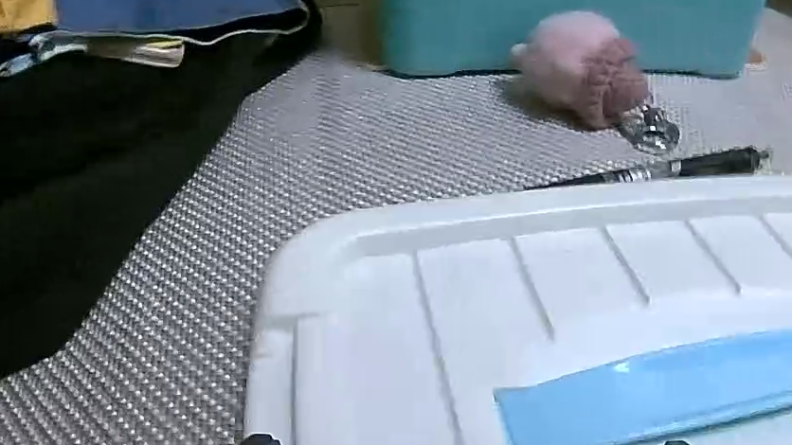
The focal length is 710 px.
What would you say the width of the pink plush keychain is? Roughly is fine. 6 cm
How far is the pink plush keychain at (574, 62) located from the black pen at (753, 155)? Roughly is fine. 9 cm
